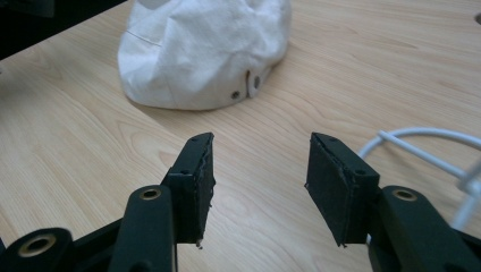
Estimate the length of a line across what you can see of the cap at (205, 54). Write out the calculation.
Actual span ≈ 19.8 cm
Endpoints: (118, 54), (284, 54)
Span in the image = 284 - 118 = 166 px
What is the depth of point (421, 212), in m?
0.060
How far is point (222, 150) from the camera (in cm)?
22.2
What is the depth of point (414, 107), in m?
0.230
